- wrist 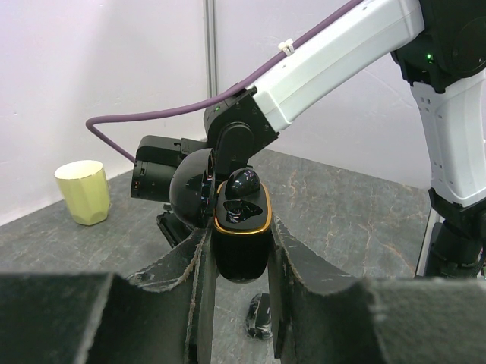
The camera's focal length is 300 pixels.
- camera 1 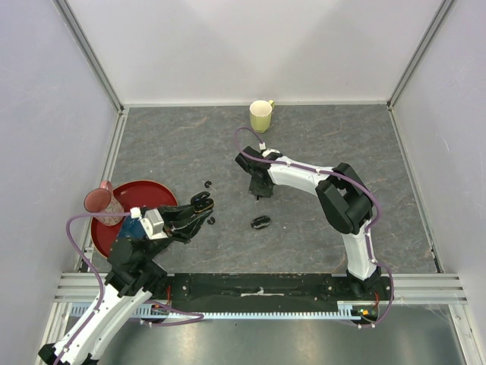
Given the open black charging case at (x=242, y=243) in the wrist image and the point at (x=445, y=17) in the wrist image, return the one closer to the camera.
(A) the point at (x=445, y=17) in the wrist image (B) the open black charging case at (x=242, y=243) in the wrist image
B
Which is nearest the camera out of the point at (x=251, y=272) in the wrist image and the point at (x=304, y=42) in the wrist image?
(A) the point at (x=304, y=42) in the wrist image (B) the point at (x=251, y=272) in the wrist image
B
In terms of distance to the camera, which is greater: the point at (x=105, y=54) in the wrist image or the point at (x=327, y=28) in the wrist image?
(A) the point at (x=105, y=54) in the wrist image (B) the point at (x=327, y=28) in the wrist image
A
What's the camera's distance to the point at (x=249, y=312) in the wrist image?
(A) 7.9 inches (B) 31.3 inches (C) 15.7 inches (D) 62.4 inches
C
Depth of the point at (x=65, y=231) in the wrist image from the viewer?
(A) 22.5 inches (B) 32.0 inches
A
